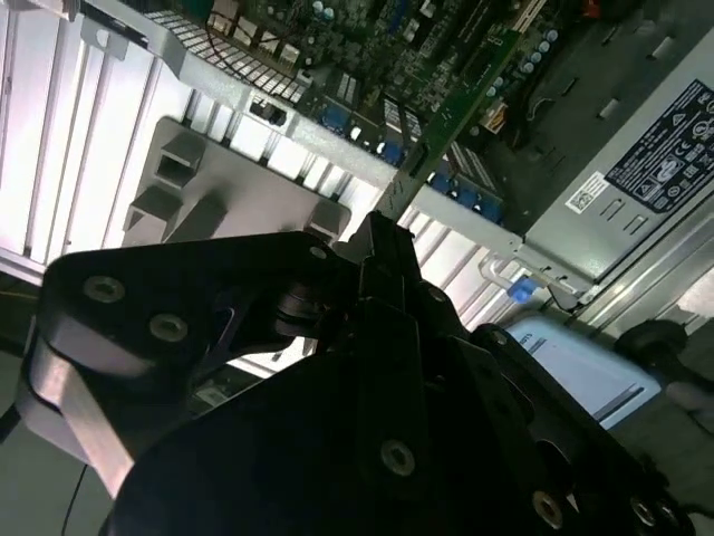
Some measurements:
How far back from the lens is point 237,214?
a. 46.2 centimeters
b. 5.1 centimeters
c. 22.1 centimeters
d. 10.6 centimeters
a
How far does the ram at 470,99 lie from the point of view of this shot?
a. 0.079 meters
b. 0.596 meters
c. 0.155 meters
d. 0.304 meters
c
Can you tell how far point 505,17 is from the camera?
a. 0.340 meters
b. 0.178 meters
a
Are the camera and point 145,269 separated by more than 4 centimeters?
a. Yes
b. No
a
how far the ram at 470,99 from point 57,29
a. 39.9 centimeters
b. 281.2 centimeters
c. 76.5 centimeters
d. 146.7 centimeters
a
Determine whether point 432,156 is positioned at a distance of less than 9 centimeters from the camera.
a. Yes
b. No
b
